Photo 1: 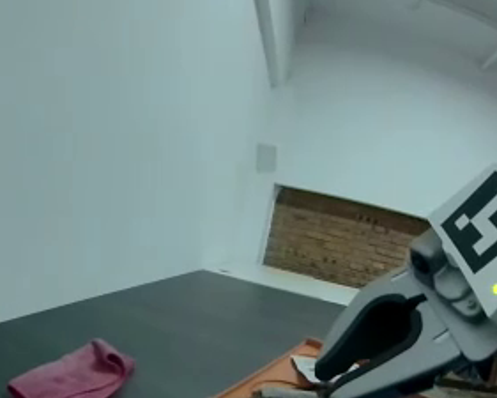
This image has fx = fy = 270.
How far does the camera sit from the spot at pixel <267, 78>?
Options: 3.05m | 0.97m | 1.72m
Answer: 1.72m
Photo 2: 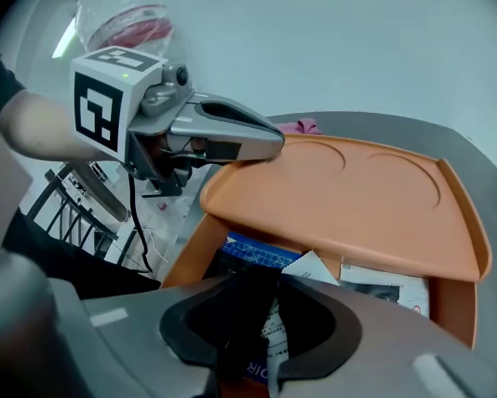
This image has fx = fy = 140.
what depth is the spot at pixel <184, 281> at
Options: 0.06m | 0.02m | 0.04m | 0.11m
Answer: 0.11m
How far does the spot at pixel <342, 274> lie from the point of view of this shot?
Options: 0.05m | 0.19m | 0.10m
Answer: 0.10m
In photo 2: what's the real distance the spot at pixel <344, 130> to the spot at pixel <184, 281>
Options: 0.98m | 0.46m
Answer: 0.46m
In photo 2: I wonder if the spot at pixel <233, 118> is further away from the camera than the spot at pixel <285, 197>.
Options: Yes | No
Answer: Yes
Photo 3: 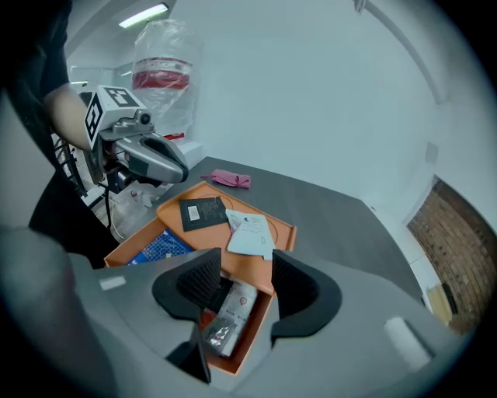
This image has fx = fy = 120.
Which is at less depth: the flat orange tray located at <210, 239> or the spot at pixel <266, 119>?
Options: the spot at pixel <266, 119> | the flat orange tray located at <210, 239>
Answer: the flat orange tray located at <210, 239>
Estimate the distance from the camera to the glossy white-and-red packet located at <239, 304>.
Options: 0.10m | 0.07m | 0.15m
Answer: 0.15m
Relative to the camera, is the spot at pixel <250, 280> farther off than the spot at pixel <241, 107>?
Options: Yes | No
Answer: No
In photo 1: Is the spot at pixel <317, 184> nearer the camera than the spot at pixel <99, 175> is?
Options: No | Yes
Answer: No
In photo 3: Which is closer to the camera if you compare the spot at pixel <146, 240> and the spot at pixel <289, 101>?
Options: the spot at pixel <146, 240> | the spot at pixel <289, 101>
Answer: the spot at pixel <146, 240>
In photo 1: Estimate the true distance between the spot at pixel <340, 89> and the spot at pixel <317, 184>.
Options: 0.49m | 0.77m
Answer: 0.77m
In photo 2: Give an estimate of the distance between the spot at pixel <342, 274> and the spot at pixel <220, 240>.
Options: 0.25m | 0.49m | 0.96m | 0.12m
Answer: 0.12m
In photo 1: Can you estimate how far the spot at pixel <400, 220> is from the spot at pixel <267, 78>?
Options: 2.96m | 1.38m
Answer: 1.38m
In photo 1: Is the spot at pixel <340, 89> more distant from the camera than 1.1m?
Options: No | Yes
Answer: Yes
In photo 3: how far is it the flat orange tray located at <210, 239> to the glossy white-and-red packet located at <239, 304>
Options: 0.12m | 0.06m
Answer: 0.12m
